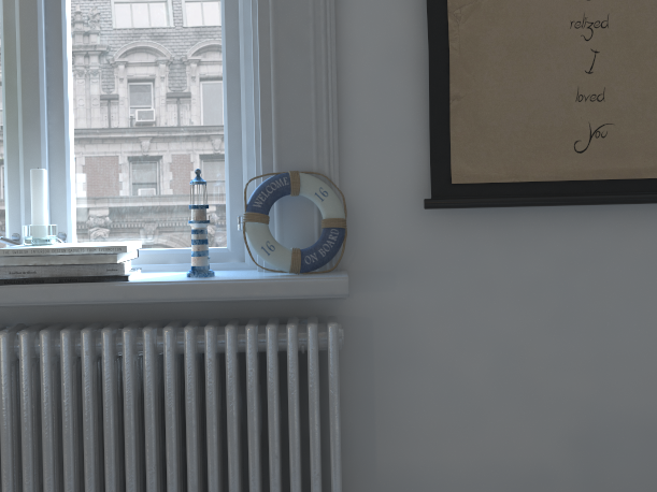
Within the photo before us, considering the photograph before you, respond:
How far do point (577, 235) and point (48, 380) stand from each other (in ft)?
3.93

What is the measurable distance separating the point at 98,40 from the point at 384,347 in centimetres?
99

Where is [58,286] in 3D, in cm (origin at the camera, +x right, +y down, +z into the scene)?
(-56, 8, 197)

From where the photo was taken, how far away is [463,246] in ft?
7.07

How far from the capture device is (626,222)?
2.15 meters

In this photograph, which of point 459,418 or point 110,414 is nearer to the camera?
point 110,414

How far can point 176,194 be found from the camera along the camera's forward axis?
2269mm

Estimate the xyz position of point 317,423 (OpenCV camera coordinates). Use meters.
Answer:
(-0.02, 0.37, 2.03)

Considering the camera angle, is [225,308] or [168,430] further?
[225,308]

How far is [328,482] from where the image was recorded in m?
2.18

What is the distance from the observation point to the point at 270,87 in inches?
83.4

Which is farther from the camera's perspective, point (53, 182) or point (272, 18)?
point (53, 182)

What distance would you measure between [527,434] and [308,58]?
982 millimetres

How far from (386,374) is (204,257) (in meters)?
0.49

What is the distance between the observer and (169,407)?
2.02m

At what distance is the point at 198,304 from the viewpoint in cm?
216

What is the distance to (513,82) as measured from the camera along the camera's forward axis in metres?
2.10

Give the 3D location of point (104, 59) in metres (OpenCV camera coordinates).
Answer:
(-0.53, -0.44, 2.25)

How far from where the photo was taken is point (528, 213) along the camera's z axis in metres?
2.15

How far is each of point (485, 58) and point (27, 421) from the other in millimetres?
1257

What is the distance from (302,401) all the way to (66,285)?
0.59 meters
